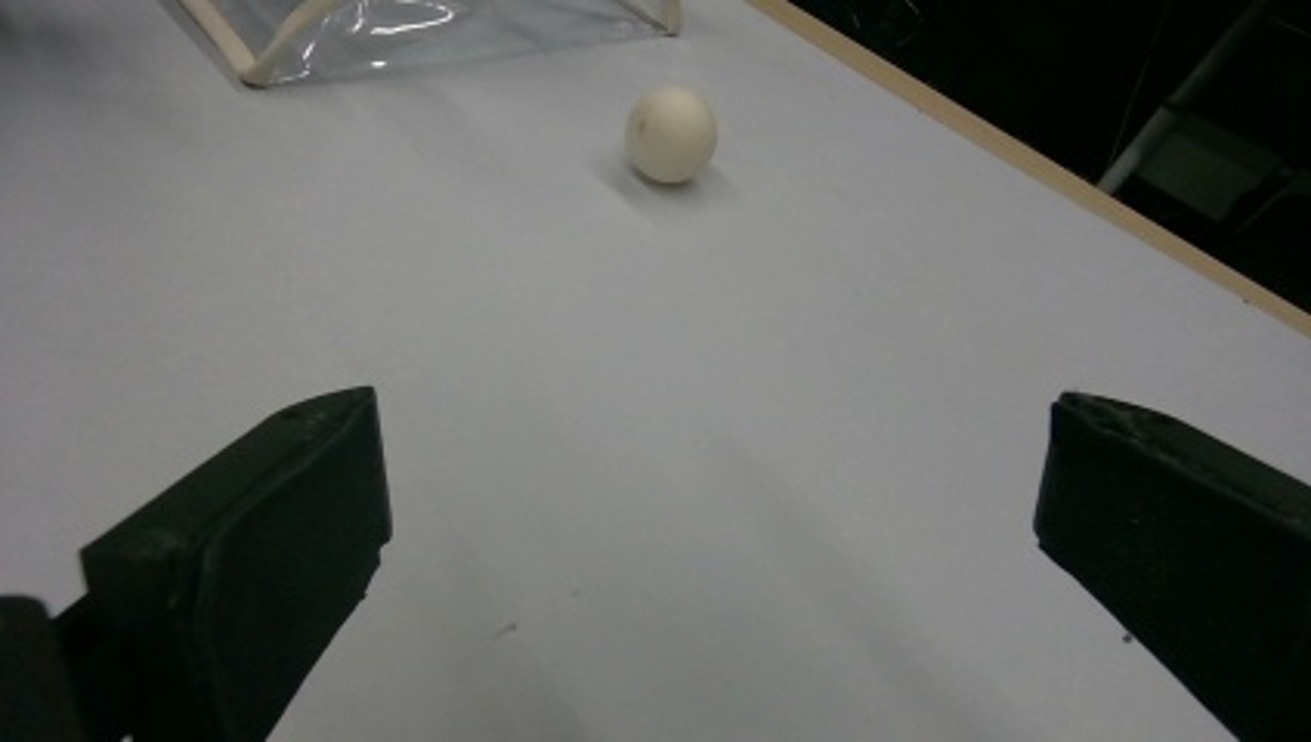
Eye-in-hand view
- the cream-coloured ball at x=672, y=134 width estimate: 38 mm
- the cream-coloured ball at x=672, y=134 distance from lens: 273 mm
